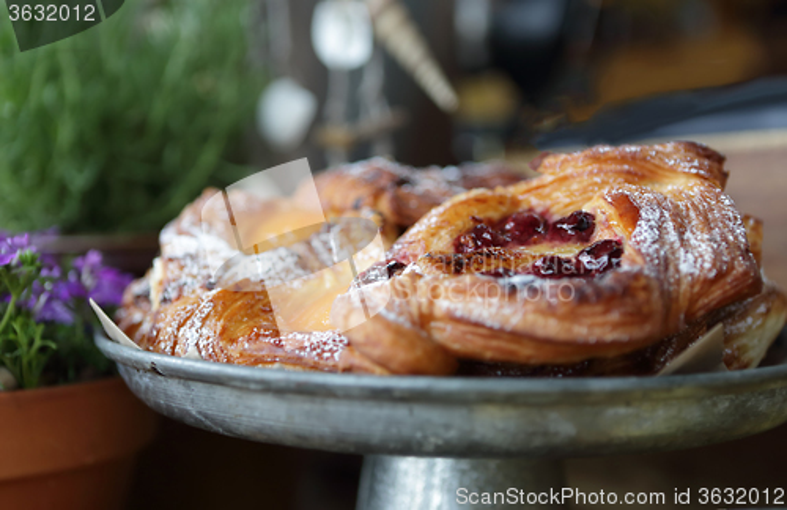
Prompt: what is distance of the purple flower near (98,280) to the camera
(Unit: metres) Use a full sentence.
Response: In camera coordinates, the purple flower near (98,280) has a depth of 0.288 m.

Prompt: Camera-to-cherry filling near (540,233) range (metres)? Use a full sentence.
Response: Measured from the camera, the cherry filling near (540,233) is 0.241 m away.

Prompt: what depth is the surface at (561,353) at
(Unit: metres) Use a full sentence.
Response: Looking through the camera, the surface at (561,353) is about 0.194 m away.

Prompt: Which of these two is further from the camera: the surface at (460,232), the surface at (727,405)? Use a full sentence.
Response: Comparing how far the surface at (460,232) and the surface at (727,405) are from the camera, the farther is the surface at (460,232).

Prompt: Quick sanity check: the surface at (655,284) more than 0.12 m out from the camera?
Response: yes

